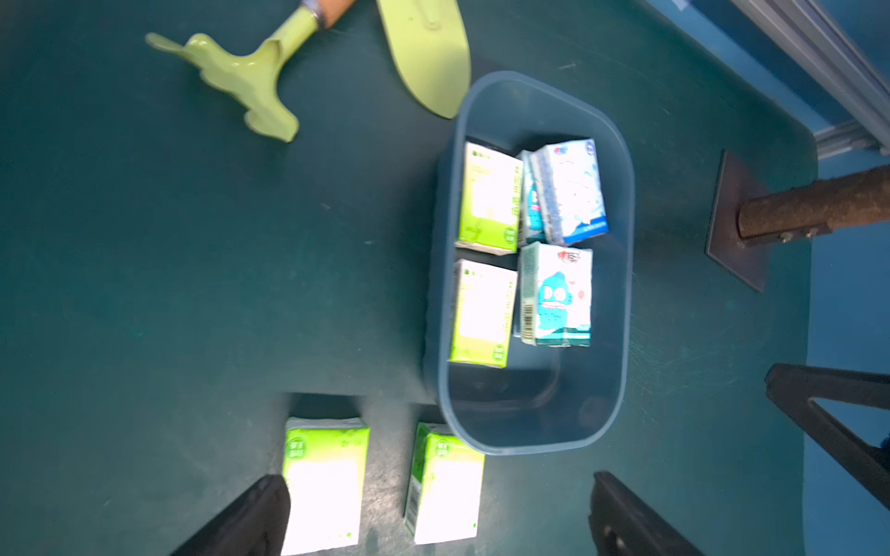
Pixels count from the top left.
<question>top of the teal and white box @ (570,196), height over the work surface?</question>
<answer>It reaches 5.4 centimetres.</answer>
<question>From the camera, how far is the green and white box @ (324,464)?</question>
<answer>Close to 19.4 centimetres.</answer>
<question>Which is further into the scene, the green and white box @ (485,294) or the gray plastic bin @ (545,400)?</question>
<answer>Probably the gray plastic bin.</answer>
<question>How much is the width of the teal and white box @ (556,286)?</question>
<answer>About 5.5 centimetres.</answer>
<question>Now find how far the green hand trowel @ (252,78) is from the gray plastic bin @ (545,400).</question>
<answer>~31.2 centimetres</answer>
